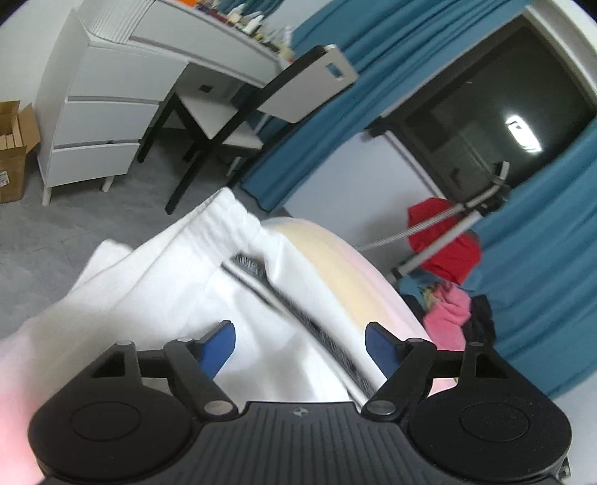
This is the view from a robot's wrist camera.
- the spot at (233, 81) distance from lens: 54in.
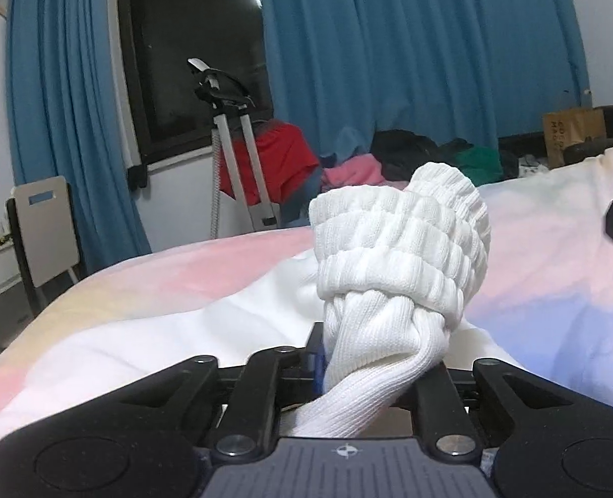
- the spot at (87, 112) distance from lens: 62in.
